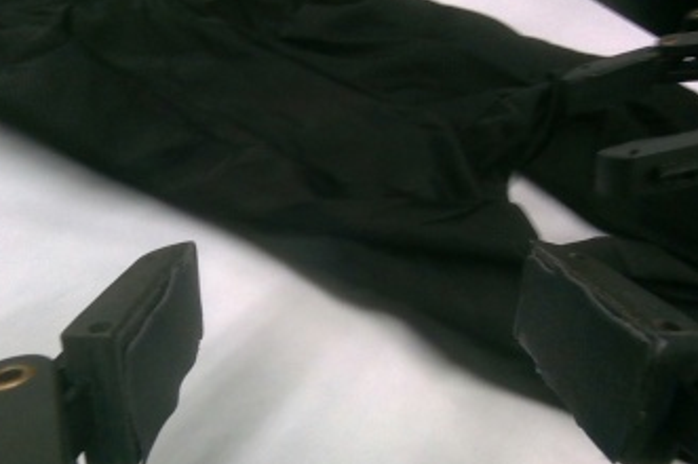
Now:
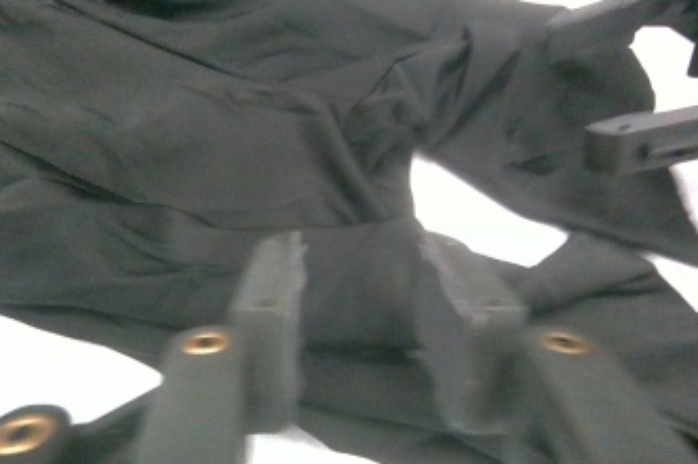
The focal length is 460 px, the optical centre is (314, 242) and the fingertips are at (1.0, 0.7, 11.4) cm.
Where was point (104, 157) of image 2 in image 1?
[293, 145]
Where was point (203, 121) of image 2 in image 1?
[357, 128]
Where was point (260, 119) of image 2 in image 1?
[397, 130]
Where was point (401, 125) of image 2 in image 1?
[509, 140]
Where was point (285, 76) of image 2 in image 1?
[416, 102]
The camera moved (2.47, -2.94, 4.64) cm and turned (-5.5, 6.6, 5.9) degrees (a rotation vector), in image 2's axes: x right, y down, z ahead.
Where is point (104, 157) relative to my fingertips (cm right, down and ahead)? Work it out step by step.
Match in image 1: (293, 145)
Lens distortion: small
Without the rotation = (293, 145) rotated by (5.5, -6.6, -5.9) degrees = (226, 102)
Parallax in x = 226 - 104 = 122 px
Pixels from centre = 226 - 314 = -88 px
Depth = (focal length * move right - pixels from centre * move ahead) / parallax = (460 * 2.47 - (-88) * 4.64) / 122 = (1136.2 - (-408.32)) / 122 = 1544.52 / 122 = 12.7 cm
Right of the camera = (x - centre x) * depth / focal length = (104 - 314) * 12.7 / 460 = -5.8 cm
Down from the camera = (y - centre y) * depth / focal length = (157 - 242) * 12.7 / 460 = -2.3 cm
From the fingertips = (right, down, depth) - fingertips = (-5.8, -2.3, 12.7) - (1.0, 0.7, 11.4) = (-6.8, -3.0, 1.3) cm
Between the fingers? no
